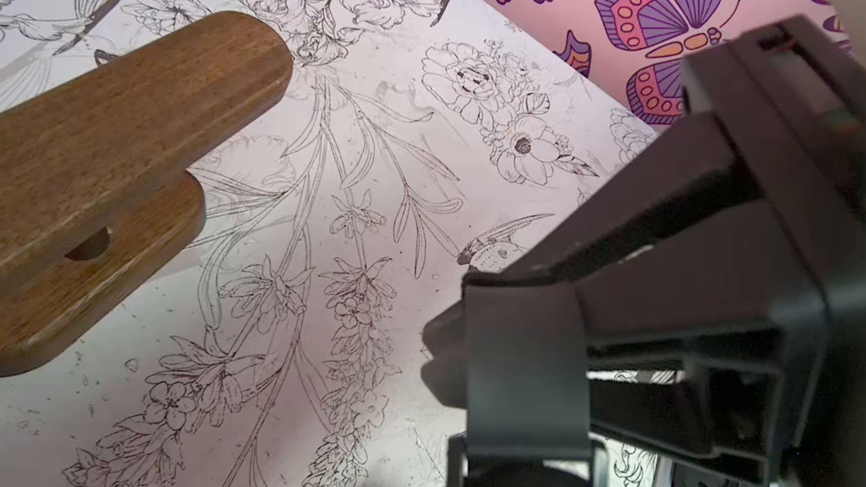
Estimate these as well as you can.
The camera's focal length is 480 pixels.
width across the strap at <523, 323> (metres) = 0.02
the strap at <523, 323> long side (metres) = 0.03
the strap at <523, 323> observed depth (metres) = 0.09
